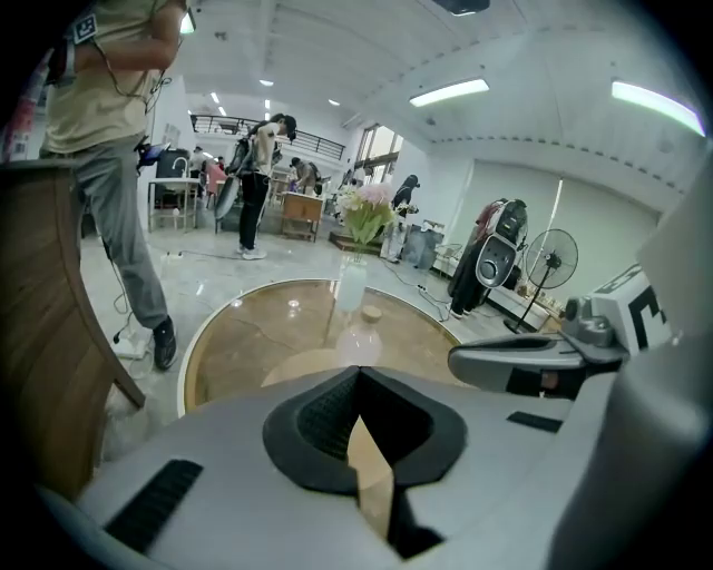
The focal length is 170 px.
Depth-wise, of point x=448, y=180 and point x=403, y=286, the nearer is point x=403, y=286.
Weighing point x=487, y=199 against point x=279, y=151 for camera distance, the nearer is point x=279, y=151.
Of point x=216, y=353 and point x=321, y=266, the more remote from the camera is point x=321, y=266.
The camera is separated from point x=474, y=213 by 2.71 metres.
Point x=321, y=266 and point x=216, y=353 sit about 1.67 metres from each other.
